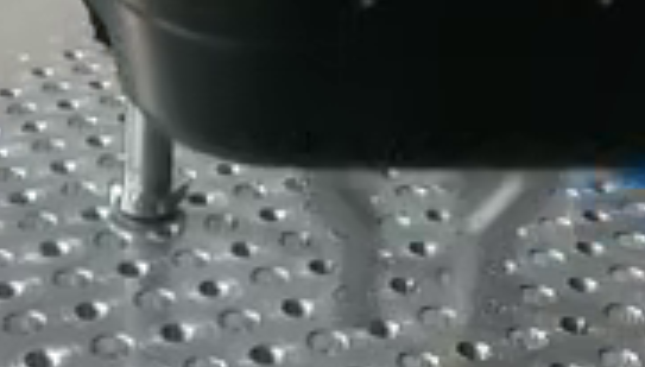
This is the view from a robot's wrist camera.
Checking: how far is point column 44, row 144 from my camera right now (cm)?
I'd estimate 31 centimeters.
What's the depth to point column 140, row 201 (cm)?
I'd estimate 27 centimeters.
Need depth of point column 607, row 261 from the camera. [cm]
The camera is 27 centimeters from point column 607, row 261.
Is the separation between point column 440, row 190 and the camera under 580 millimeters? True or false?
true
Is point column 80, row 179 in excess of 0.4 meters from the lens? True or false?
false
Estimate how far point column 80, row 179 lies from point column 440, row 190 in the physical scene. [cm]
It comes to 10 centimeters.
